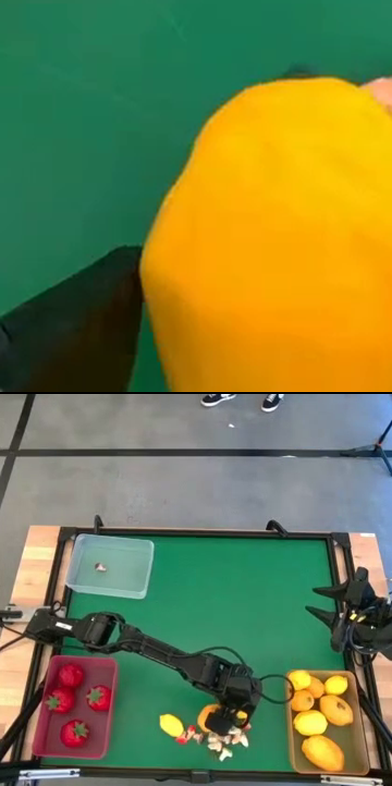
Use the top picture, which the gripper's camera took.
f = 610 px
<question>Distance between pixel <105, 314> and the orange lemon at <297, 294> please
Give it in metres.</question>
<answer>0.026 meters.</answer>
<question>distance from camera to the orange lemon at <297, 294>? Give it in metres.</question>
<answer>0.082 meters.</answer>
<question>Estimate depth: pixel <286, 58>. Give it in metres.</question>
<answer>0.132 meters.</answer>
<question>Estimate the true distance between pixel <279, 47> and pixel <109, 217>. Give it in metres.</question>
<answer>0.053 meters.</answer>
<question>Next: pixel <279, 47> or pixel <105, 314>, which is closer to the camera?</question>
<answer>Pixel <105, 314>.</answer>
<question>Estimate depth: pixel <45, 38>. Give it in metres.</question>
<answer>0.134 meters.</answer>
<question>How far is pixel <62, 239> located from pixel <167, 184>? Give it in metres.</question>
<answer>0.025 meters.</answer>
<question>Estimate the distance between the camera and pixel <167, 184>. Give it in metres.</question>
<answer>0.130 meters.</answer>
